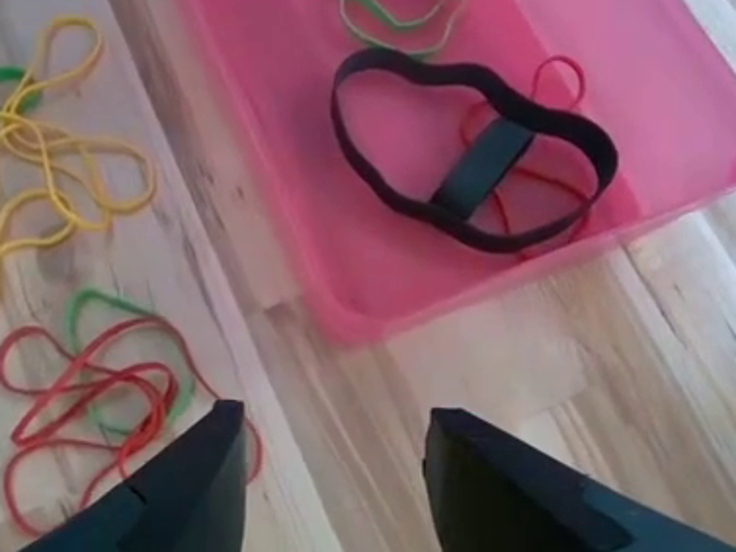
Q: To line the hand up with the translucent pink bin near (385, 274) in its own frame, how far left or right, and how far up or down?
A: 3.4 cm right, 2.6 cm down
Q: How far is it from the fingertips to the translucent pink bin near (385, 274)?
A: 18.0 cm
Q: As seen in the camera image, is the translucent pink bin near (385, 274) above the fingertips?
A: yes
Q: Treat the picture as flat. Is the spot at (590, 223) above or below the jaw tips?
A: above
